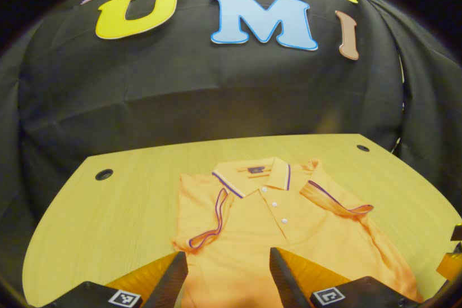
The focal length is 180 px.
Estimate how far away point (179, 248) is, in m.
0.24
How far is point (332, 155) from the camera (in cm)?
48.7
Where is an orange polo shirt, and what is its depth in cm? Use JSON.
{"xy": [268, 202], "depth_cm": 32.6}
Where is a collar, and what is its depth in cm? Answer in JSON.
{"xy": [228, 170], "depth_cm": 41.7}
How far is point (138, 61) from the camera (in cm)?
42.1
